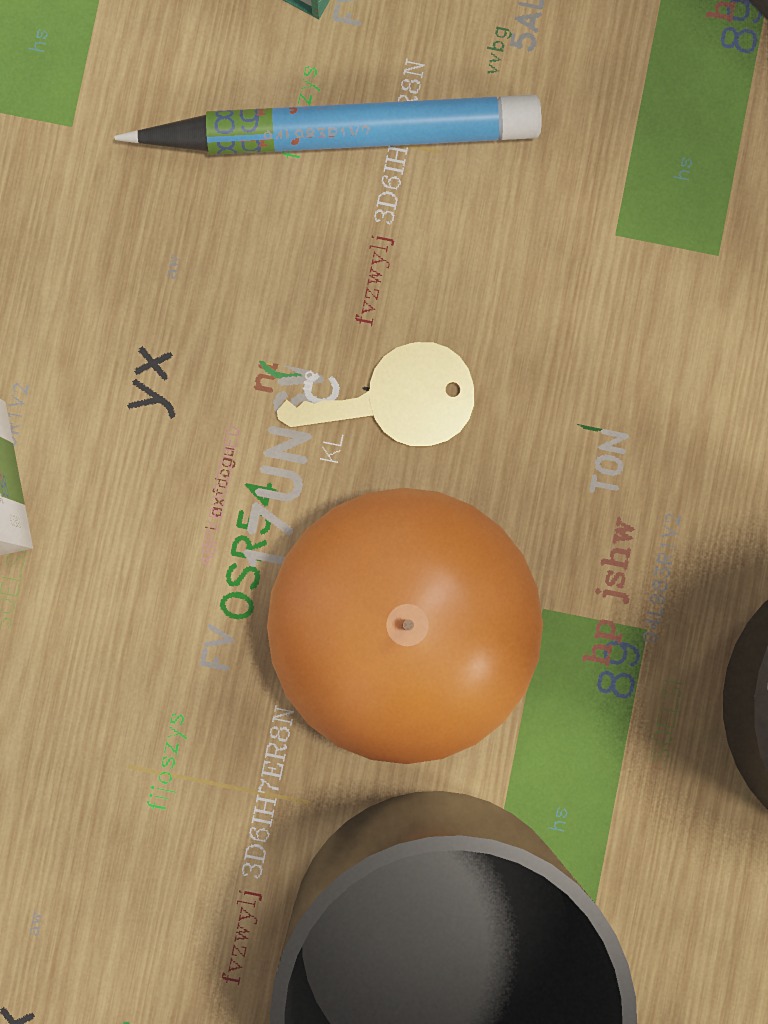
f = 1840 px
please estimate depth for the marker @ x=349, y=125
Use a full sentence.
Looking through the camera, the marker @ x=349, y=125 is about 0.482 meters away.

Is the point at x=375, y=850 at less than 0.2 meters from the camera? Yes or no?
No.

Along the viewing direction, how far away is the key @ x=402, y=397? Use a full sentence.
The key @ x=402, y=397 is at a depth of 0.486 meters.

